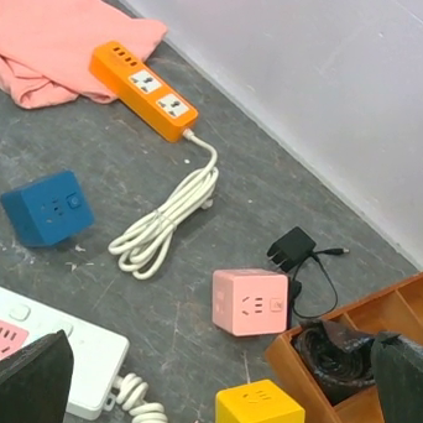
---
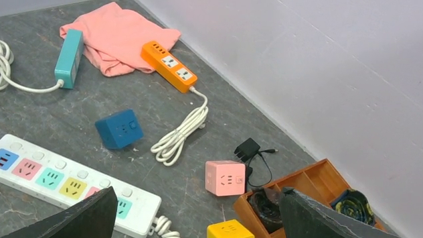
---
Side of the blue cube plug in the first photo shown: left.
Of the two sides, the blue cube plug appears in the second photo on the left.
